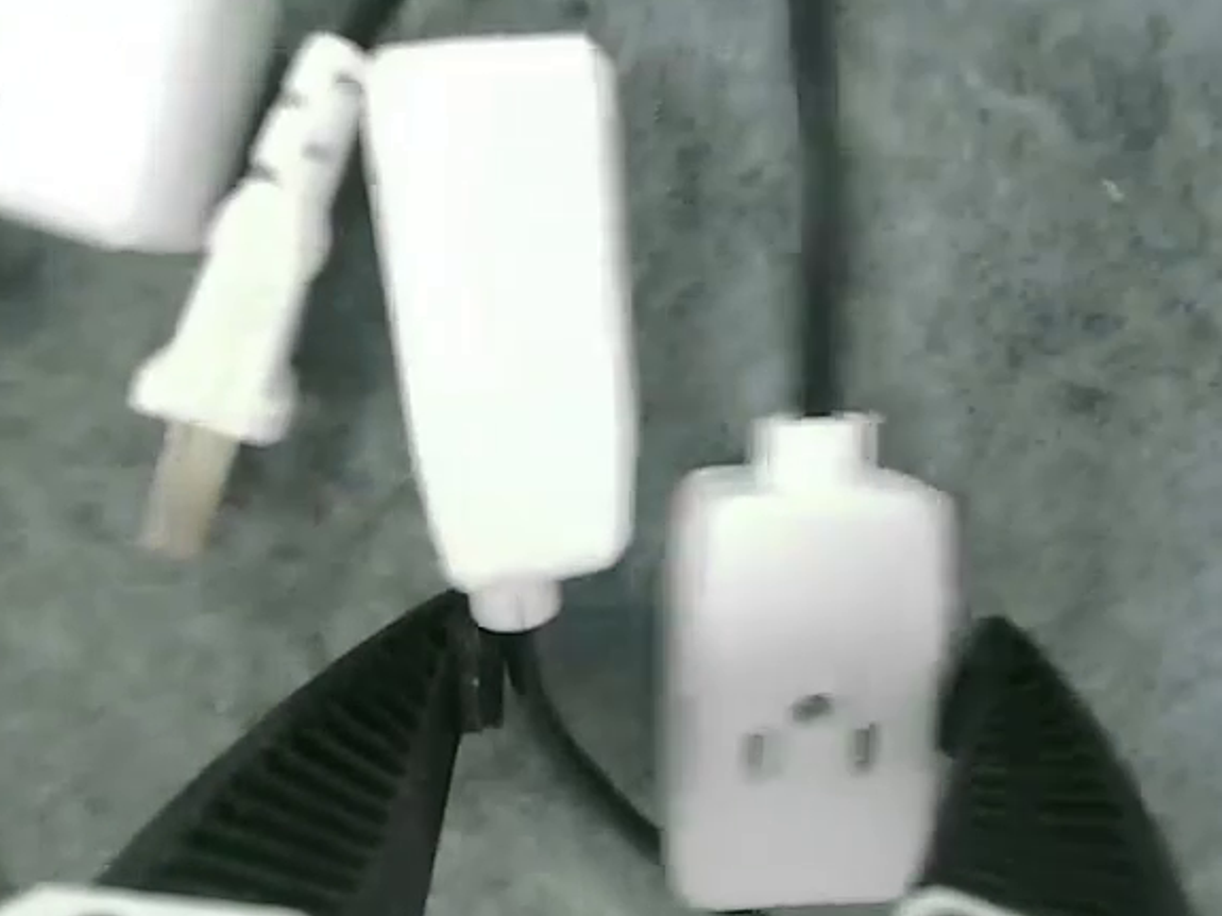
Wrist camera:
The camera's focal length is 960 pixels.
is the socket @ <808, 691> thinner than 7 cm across yes
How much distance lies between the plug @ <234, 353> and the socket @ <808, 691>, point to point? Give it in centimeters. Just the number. 7.3
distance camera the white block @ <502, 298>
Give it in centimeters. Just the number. 9.4
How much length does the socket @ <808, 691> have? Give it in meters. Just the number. 0.059
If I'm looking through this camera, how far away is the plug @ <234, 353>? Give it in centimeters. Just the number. 9.7
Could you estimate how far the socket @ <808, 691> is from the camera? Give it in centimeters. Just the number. 11.0
